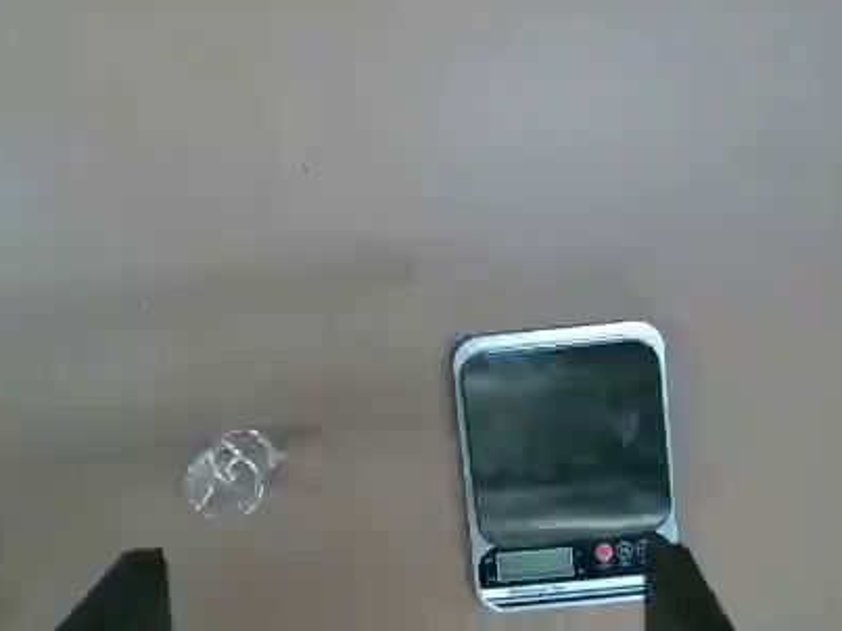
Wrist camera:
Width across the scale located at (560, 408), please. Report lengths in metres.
Approx. 0.146 m
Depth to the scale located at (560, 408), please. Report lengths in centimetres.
Approx. 55.9 cm
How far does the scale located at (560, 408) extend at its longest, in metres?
Approx. 0.206 m
